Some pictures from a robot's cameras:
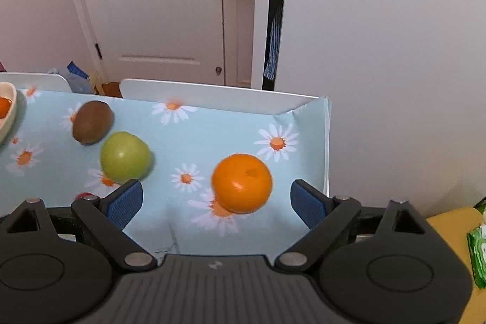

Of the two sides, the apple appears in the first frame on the left.
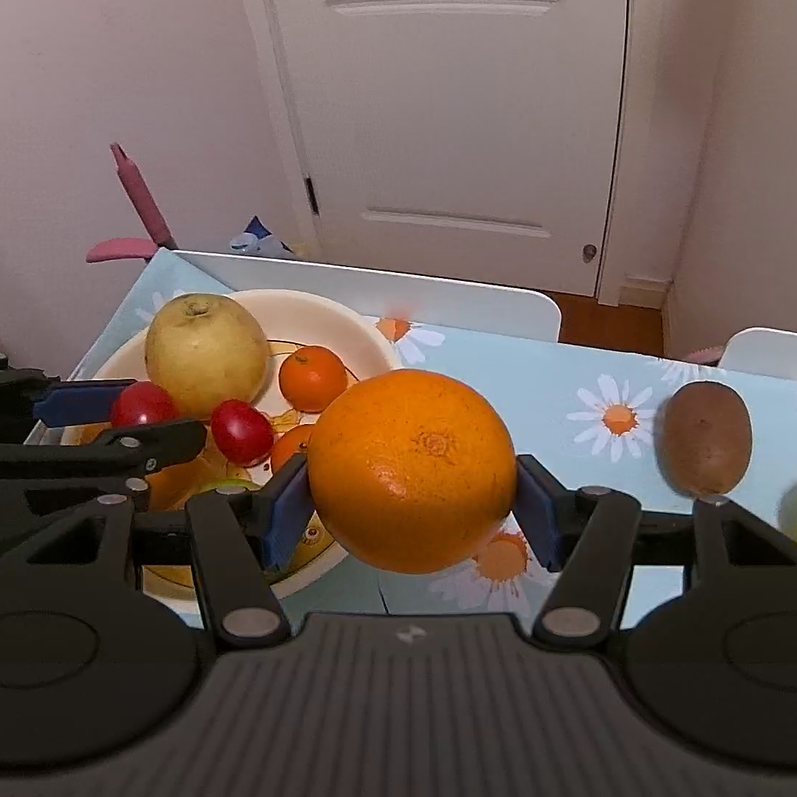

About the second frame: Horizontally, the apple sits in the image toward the left.
